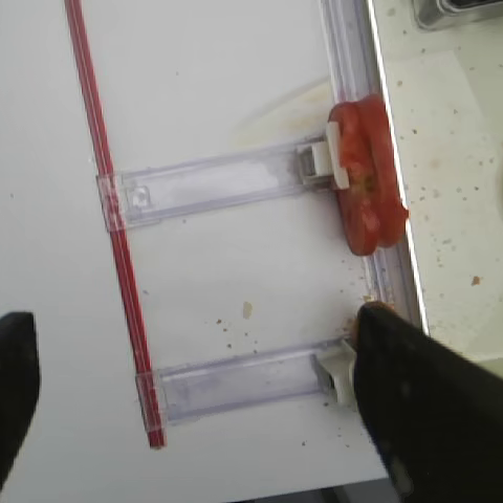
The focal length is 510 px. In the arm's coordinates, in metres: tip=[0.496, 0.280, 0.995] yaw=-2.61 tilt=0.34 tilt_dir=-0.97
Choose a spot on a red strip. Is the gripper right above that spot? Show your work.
Red strip: pixel (80, 37)
Spot straight below the gripper: (199, 255)
Offset right in the image ≈ -0.079 m
Offset up in the image ≈ 0.145 m
Image right, in the arm's axes = (cos(yaw), sin(yaw)) = (cos(-2.61), sin(-2.61)) = (-0.862, -0.507)
Image up, in the arm's axes = (-sin(yaw), cos(yaw)) = (0.507, -0.862)
Move = offset right * image right + offset up * image up = -0.079 * (-0.862, -0.507) + 0.145 * (0.507, -0.862) = (0.142, -0.085) m
Target = tip + move = (0.496, 0.280) + (0.142, -0.085) = (0.638, 0.195) m
Length of the move = sqrt(0.142^2 + (-0.085)^2) = 0.165 m
Lined up (within 0.02 m)? 0.165 >= 0.02, so no
